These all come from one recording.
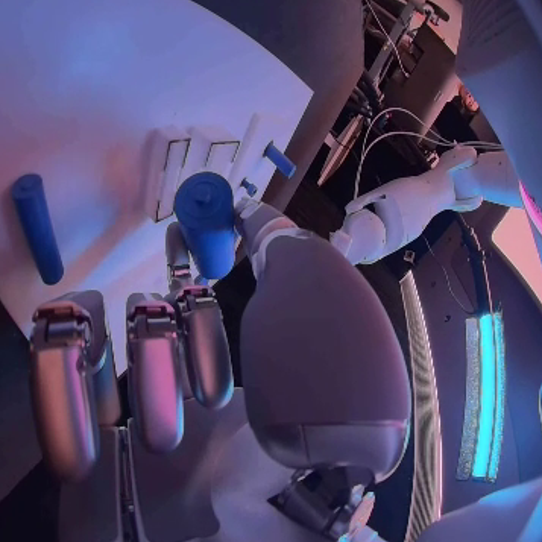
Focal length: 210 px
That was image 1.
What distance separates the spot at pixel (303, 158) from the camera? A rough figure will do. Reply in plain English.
Looks like 513 millimetres.
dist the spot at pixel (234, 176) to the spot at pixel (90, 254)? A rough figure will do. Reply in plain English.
That's roughly 163 millimetres.
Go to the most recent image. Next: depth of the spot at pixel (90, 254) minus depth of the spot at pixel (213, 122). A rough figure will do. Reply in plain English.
My estimate is -40 millimetres.
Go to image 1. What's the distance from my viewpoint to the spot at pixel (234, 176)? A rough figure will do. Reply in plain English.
The depth is 220 millimetres.
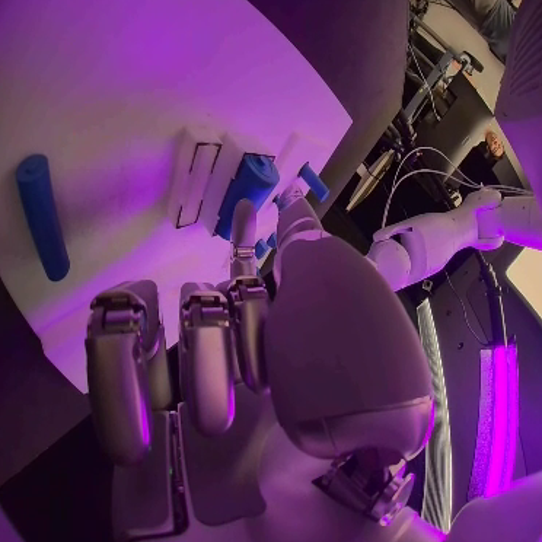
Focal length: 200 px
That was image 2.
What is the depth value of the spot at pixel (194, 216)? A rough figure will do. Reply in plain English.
Maybe 135 millimetres.
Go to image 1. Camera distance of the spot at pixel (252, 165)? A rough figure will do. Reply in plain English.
About 245 millimetres.
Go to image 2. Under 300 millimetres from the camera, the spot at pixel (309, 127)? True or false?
True.
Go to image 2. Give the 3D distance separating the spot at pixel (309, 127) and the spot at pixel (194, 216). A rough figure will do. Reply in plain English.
146 millimetres or so.
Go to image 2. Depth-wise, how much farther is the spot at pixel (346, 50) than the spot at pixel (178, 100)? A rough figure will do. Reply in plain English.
Estimated 57 millimetres.
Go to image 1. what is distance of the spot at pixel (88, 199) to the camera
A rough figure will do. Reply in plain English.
Roughly 81 millimetres.
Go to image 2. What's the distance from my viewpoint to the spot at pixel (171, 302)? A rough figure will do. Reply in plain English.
Its depth is about 223 millimetres.
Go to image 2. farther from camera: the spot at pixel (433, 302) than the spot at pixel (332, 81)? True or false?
True.
